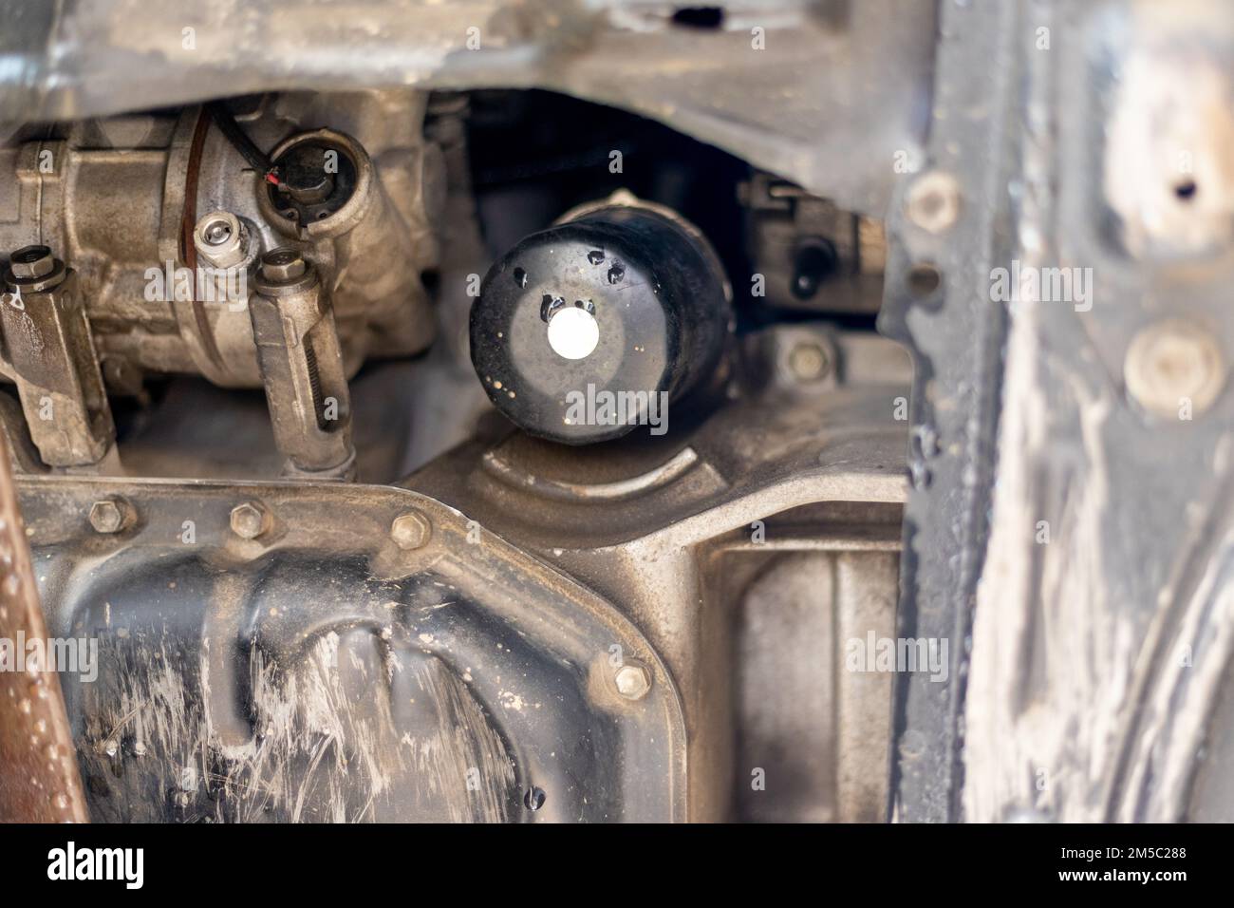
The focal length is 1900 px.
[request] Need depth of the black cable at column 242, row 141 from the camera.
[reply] 70.1 centimetres
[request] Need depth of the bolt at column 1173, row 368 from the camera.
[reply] 52.9 centimetres
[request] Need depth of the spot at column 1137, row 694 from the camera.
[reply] 55.3 centimetres
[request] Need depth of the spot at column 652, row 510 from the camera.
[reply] 71.6 centimetres
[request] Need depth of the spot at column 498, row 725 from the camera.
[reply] 69.9 centimetres
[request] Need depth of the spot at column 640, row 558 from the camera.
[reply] 70.4 centimetres
